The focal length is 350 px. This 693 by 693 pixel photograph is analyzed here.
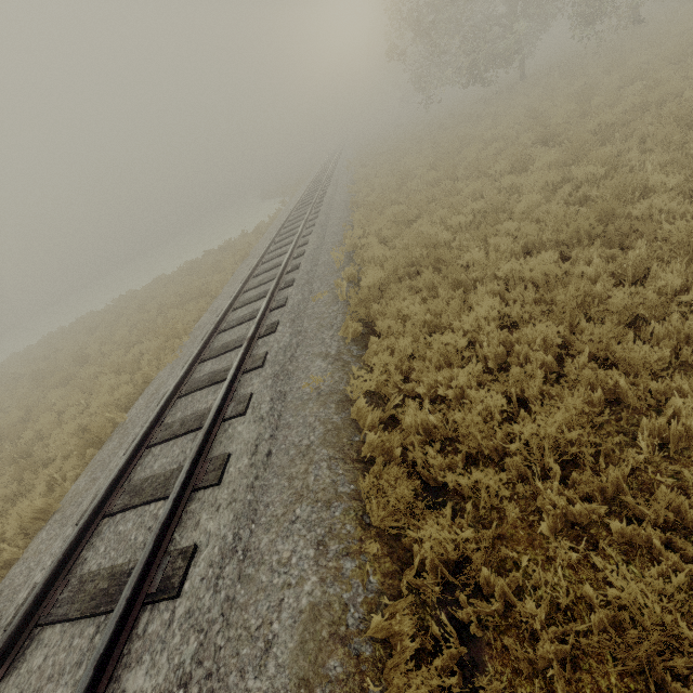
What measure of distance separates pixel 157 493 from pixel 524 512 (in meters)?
4.49

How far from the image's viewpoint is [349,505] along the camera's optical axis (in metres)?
3.70

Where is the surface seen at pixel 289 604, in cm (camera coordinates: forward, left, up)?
(300, 49, -224)

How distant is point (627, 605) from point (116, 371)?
513 inches

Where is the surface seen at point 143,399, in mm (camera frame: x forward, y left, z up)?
(8148, 4774, -1235)

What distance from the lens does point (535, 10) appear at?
20281 mm

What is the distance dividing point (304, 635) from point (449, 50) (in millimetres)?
31616

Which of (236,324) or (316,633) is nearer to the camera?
(316,633)

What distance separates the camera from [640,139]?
8.23 metres

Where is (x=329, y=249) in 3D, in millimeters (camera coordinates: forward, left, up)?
(11242, 545, 3144)

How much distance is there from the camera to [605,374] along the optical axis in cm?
378

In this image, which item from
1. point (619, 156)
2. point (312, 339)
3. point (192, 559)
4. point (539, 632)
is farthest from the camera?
point (619, 156)

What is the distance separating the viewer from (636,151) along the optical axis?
25.0 ft

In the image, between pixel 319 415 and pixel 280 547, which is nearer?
pixel 280 547

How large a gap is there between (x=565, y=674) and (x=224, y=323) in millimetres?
8837

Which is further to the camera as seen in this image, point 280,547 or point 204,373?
point 204,373

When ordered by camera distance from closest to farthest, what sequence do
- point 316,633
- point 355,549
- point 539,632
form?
point 539,632
point 316,633
point 355,549

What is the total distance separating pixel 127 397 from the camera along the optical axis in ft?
30.2

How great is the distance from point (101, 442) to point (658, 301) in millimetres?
9995

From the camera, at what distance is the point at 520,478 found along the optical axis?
3.53 m

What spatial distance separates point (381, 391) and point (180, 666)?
3606mm

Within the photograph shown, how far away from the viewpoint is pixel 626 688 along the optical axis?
87.4 inches

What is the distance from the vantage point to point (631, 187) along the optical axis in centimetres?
623
